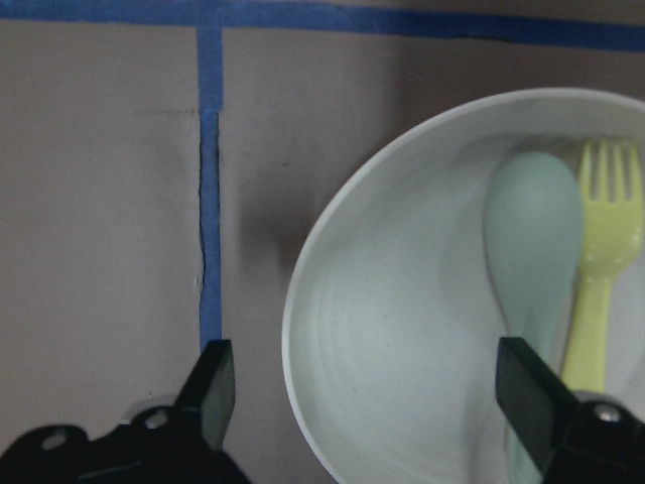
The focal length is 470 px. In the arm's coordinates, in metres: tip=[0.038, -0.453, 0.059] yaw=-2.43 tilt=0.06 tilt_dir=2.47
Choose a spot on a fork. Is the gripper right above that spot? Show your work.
Fork: at (610, 187)
Going straight down, the gripper lands at: (357, 292)
Error right in the image ≈ 0.098 m
Error up in the image ≈ 0.050 m
Image right, in the arm's axes = (cos(yaw), sin(yaw)) = (cos(-2.43), sin(-2.43)) = (-0.757, -0.653)
Image up, in the arm's axes = (-sin(yaw), cos(yaw)) = (0.653, -0.757)
Move = error right * image right + error up * image up = 0.098 * (-0.757, -0.653) + 0.050 * (0.653, -0.757) = (-0.042, -0.102) m
Goal = tip + move = (0.038, -0.453) + (-0.042, -0.102) = (-0.004, -0.555) m
Length of the move = sqrt((-0.042)^2 + (-0.102)^2) = 0.110 m
Lined up (within 0.02 m)? 0.110 >= 0.02, so no
